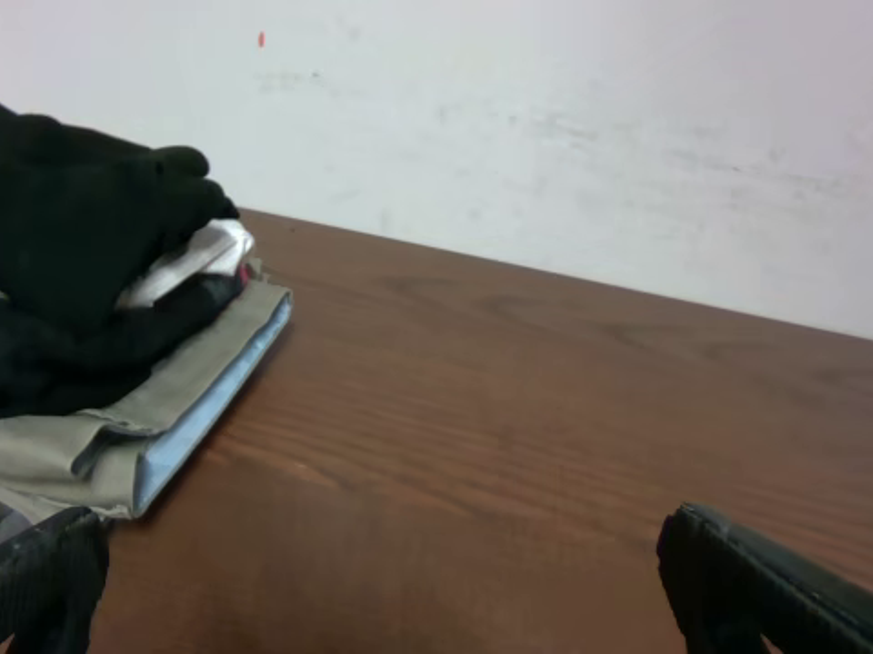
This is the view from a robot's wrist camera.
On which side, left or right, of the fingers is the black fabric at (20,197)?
Left.
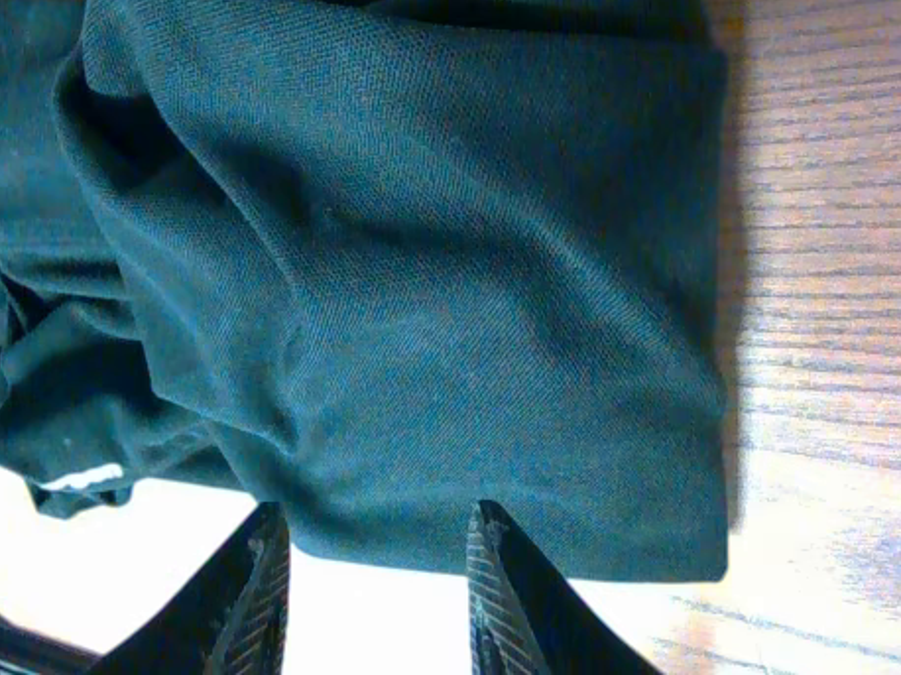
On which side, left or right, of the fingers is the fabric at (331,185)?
Left.
